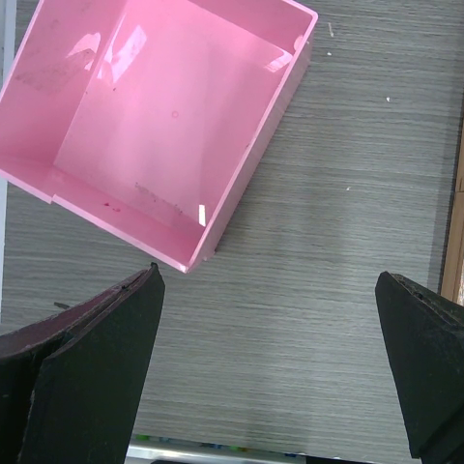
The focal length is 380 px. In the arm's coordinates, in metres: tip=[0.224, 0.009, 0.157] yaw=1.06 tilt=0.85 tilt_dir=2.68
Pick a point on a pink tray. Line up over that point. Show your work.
Pink tray: at (138, 111)
Spot straight below the gripper: (283, 253)
Gap right in the image ≈ -0.109 m
Gap up in the image ≈ 0.107 m
Image right, in the arm's axes = (cos(yaw), sin(yaw)) = (cos(1.06), sin(1.06)) = (0.489, 0.872)
Image up, in the arm's axes = (-sin(yaw), cos(yaw)) = (-0.872, 0.489)
Move = gap right × image right + gap up × image up = -0.109 × (0.489, 0.872) + 0.107 × (-0.872, 0.489) = (-0.147, -0.043) m
Goal = tip + move = (0.224, 0.009) + (-0.147, -0.043) = (0.077, -0.034) m
Distance to move = √((-0.147)² + (-0.043)²) = 0.153 m
Lined up before moving (within 0.02 m)? 0.153 ≥ 0.02, so no
